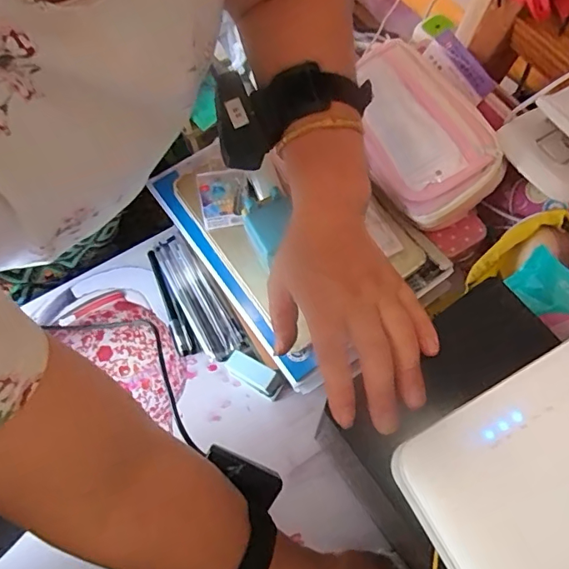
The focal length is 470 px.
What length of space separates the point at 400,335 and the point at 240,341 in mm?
262

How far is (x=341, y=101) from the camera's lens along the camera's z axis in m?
0.335

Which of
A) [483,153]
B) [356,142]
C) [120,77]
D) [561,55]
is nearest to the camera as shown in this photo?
[120,77]

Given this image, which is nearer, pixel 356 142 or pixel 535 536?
pixel 535 536

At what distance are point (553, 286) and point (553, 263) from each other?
0.76 inches

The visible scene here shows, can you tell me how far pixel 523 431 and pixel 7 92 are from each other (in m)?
0.294

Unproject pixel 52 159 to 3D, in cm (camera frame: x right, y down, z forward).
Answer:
(-12.2, -6.6, 24.7)

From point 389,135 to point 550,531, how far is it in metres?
0.367

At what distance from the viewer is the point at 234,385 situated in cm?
53.1

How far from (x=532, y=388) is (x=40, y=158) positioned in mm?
282

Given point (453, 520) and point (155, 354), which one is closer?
point (453, 520)

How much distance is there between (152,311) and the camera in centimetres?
56.5

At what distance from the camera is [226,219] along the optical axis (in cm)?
48.4

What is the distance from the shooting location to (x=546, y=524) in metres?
0.226

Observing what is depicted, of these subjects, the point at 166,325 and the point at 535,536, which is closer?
the point at 535,536

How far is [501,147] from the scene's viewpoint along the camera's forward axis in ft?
1.507

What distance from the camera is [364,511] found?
0.459 metres

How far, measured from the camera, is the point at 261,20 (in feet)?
1.115

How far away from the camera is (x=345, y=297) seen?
11.58 inches

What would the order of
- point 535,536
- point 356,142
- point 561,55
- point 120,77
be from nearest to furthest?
point 535,536
point 120,77
point 356,142
point 561,55

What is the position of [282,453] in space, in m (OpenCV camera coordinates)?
(-0.003, 0.178, 0.499)

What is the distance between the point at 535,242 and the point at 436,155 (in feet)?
0.397

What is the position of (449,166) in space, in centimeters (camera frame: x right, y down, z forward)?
(15.7, -11.3, 44.5)
